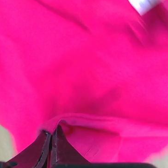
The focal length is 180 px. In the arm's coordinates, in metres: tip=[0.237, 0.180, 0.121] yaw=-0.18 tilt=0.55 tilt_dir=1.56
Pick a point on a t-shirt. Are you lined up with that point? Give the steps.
T-shirt: at (105, 85)
Going straight down, the gripper lands at: (62, 97)
Error right in the image ≈ 0.052 m
Error up in the image ≈ 0.017 m
Image right, in the arm's axes = (cos(yaw), sin(yaw)) = (cos(-0.18), sin(-0.18)) = (0.984, -0.179)
Image up, in the arm's axes = (-sin(yaw), cos(yaw)) = (0.179, 0.984)
Move = error right * image right + error up * image up = 0.052 * (0.984, -0.179) + 0.017 * (0.179, 0.984) = (0.054, 0.007) m
New position = tip + move = (0.237, 0.180) + (0.054, 0.007) = (0.291, 0.187) m
Distance to move = sqrt(0.054^2 + 0.007^2) = 0.054 m
Lined up (within 0.02 m)? 0.054 >= 0.02, so no
